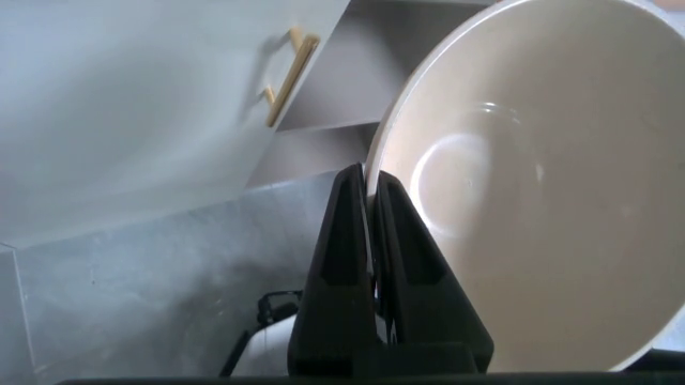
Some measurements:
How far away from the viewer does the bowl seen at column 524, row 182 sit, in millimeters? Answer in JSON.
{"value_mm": 169}
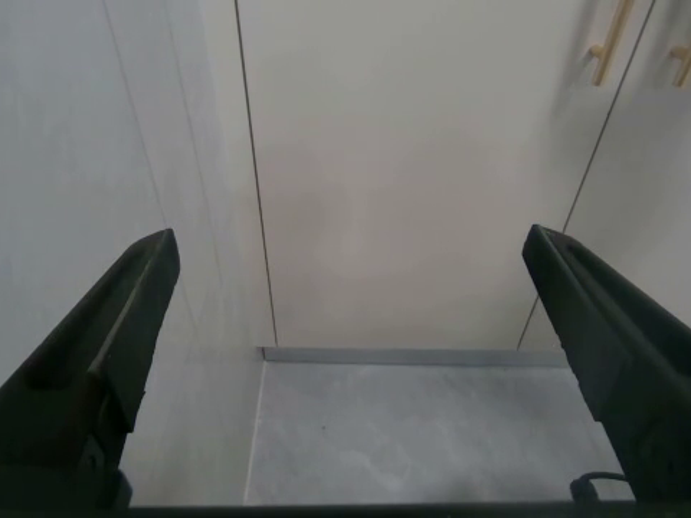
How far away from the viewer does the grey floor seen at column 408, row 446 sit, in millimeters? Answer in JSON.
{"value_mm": 760}
